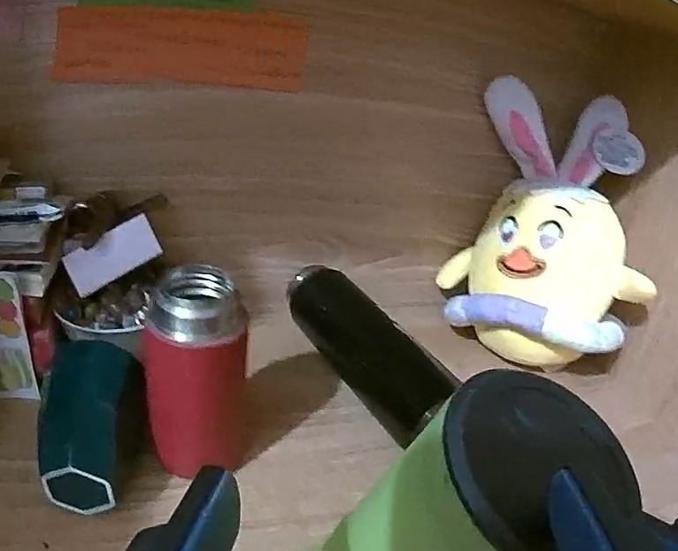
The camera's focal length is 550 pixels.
pixel (x=274, y=195) or the teal box located at (x=86, y=427) nearer to camera
teal box located at (x=86, y=427)
pixel (x=458, y=536) or pixel (x=221, y=340) nearer to camera
pixel (x=458, y=536)
the red flask located at (x=196, y=372) or pixel (x=162, y=112) nearer to camera
red flask located at (x=196, y=372)
Please estimate how far the red flask located at (x=196, y=372) lies from the teal box located at (x=86, y=427). Give it in m. Digits only.
0.073
What's the distance to pixel (x=264, y=264) from the camera position (m)? Digits only.
0.510
